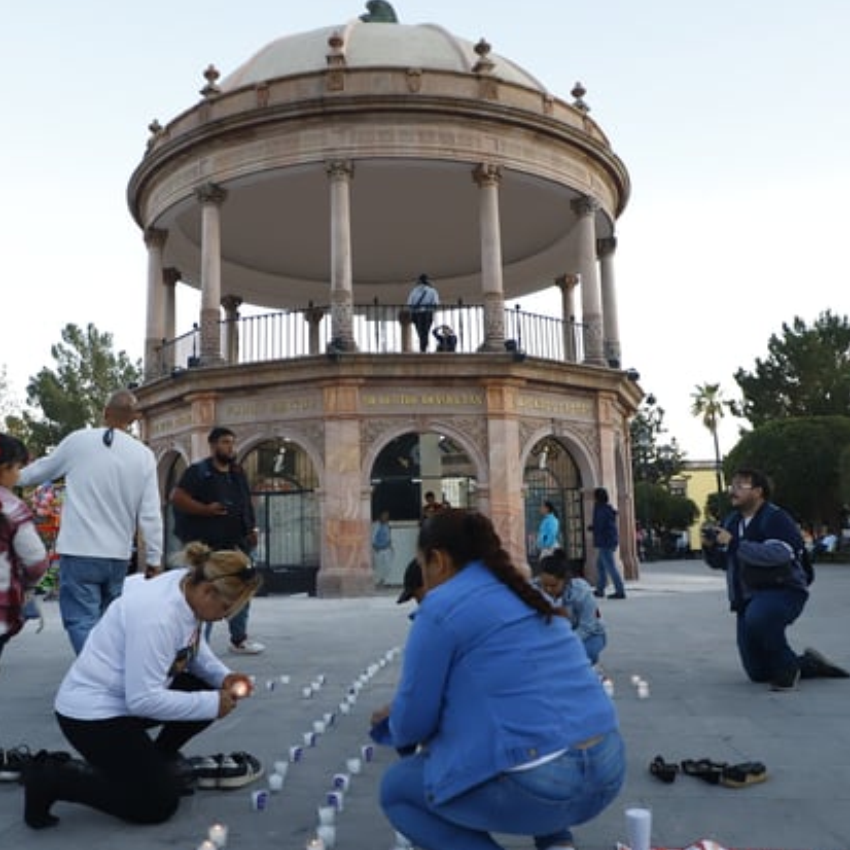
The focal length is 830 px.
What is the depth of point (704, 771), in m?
4.03
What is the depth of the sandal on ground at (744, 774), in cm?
391.3
